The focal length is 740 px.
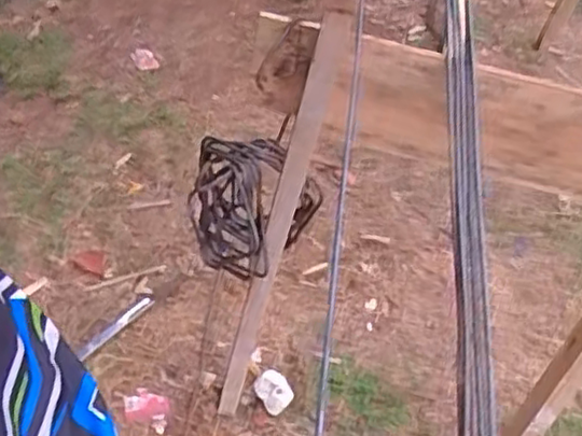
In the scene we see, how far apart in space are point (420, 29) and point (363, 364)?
48.32 inches

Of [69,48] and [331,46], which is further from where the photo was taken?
[69,48]

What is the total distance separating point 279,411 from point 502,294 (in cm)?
66.0

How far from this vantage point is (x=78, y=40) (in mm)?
2047

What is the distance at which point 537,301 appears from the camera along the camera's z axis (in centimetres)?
178.0

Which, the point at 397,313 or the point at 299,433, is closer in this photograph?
the point at 299,433

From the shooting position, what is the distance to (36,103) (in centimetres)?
191.6

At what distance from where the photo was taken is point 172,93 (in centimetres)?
201.6

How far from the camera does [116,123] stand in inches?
74.95

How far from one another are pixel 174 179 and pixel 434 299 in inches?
27.25

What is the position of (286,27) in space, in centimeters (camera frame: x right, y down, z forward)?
(-0.7, -23.5, 91.2)

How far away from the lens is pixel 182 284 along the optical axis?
1.655m

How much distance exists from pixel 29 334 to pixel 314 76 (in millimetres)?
674

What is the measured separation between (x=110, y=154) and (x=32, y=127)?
216mm

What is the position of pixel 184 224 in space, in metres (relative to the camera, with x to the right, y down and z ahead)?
(-0.252, 0.015, 1.745)

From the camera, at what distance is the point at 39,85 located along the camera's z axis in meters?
1.941

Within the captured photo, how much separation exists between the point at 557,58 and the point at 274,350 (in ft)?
5.024

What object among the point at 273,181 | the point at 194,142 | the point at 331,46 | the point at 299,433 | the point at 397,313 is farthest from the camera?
the point at 194,142

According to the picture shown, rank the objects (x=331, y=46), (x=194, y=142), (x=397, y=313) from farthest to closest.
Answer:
(x=194, y=142) → (x=397, y=313) → (x=331, y=46)

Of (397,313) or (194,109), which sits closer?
(397,313)

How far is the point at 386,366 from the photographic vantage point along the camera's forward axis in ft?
5.265

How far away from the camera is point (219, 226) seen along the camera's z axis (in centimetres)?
124.8

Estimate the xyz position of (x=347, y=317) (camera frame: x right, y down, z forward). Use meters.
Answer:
(0.123, 0.218, 1.655)
